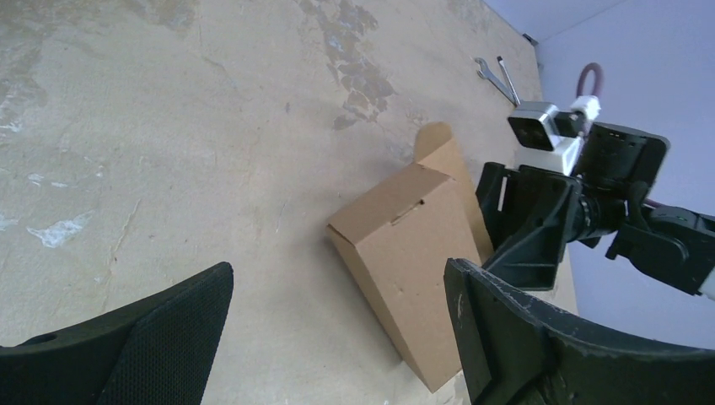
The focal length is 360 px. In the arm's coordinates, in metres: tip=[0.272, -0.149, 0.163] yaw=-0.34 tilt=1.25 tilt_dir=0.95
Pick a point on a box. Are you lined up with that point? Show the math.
Box: pixel (400, 229)
Spot straight below the gripper: (211, 287)
Offset right in the picture ≈ 0.097 m
Offset up in the picture ≈ 0.042 m
Picture right, in the arm's axes = (cos(yaw), sin(yaw)) = (cos(-0.34), sin(-0.34)) = (0.943, -0.333)
Picture up, in the arm's axes = (-sin(yaw), cos(yaw)) = (0.333, 0.943)
Move = offset right × picture right + offset up × picture up = 0.097 × (0.943, -0.333) + 0.042 × (0.333, 0.943) = (0.105, 0.007) m
New position = tip + move = (0.272, -0.149) + (0.105, 0.007) = (0.377, -0.142) m
Length of the move = √(0.105² + 0.007²) = 0.105 m
Lined up (within 0.02 m)? 0.105 ≥ 0.02, so no
